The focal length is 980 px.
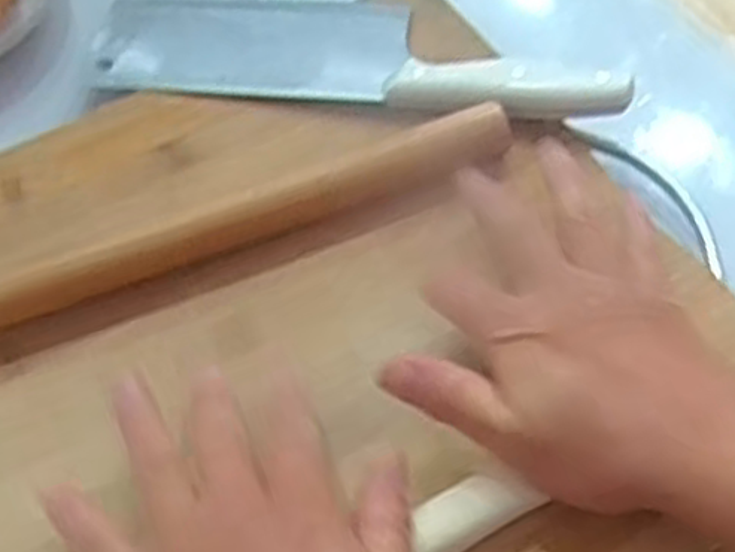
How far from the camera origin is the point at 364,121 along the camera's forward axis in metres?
0.498

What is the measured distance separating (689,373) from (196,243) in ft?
0.771

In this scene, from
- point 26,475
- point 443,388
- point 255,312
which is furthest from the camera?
point 255,312

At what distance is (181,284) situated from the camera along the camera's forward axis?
0.461 metres

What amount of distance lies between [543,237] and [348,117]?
0.453ft

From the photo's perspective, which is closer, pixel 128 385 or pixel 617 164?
pixel 128 385

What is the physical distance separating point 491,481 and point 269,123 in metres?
0.226

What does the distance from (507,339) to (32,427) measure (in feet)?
0.668

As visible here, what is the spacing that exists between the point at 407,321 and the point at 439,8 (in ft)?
0.696

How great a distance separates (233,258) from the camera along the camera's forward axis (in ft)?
1.535

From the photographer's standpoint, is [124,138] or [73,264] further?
[124,138]

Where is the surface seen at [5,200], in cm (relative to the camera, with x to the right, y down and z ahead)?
(-18.0, -3.7, 49.0)

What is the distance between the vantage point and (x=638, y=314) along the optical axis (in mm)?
366

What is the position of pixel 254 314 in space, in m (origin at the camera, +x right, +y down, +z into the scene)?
(-0.052, 0.017, 0.448)

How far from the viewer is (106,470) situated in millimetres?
385

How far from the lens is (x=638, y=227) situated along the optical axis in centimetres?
43.5

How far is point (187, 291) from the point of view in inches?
18.11

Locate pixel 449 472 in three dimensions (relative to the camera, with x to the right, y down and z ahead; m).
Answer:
(0.033, 0.080, 0.398)

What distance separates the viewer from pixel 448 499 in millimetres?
375

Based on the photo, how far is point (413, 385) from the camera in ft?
1.221

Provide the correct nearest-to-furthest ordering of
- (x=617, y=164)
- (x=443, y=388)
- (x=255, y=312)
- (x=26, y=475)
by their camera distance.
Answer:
(x=443, y=388), (x=26, y=475), (x=255, y=312), (x=617, y=164)

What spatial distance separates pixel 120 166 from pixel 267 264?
0.318ft

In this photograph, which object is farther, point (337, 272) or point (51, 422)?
point (337, 272)
